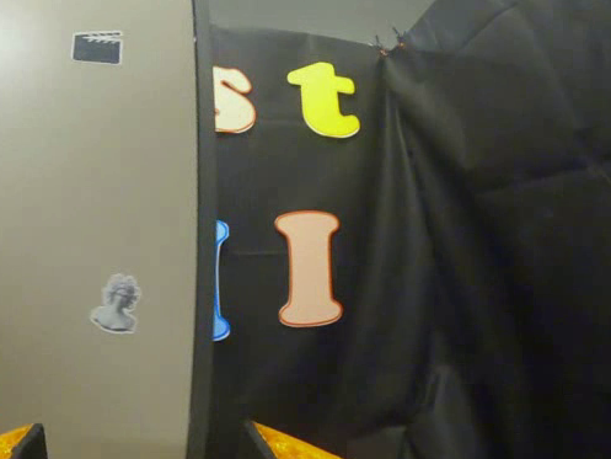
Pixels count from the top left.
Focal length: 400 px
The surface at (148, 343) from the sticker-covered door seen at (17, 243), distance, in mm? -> Just about 138 mm.
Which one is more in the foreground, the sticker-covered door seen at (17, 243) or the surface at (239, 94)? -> The sticker-covered door seen at (17, 243) is nearer the lens.
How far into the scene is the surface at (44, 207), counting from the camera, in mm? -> Somewhere near 244 mm.
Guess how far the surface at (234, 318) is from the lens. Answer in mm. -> Approximately 840 mm.
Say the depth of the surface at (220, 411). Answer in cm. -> Depth: 79.5 cm.
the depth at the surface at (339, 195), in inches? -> 39.0 in or so.
